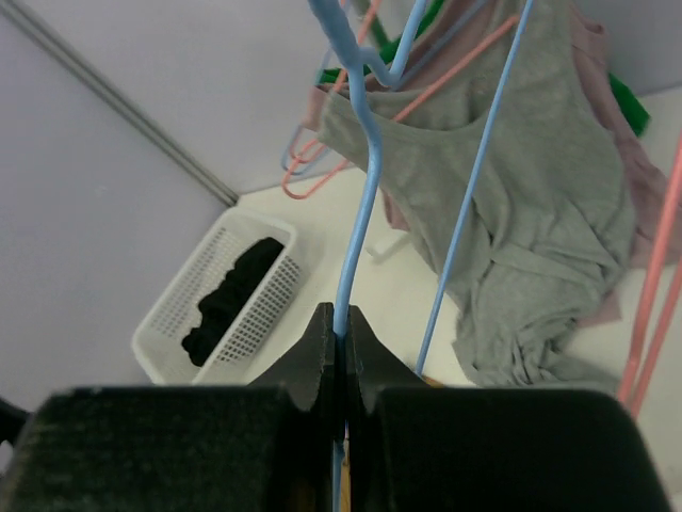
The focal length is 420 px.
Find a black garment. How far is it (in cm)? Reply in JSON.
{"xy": [221, 306], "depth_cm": 74.7}
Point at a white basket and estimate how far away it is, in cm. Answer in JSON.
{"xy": [240, 228], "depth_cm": 89.5}
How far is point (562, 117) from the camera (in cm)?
44.1
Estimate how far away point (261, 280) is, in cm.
77.0
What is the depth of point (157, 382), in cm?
69.5
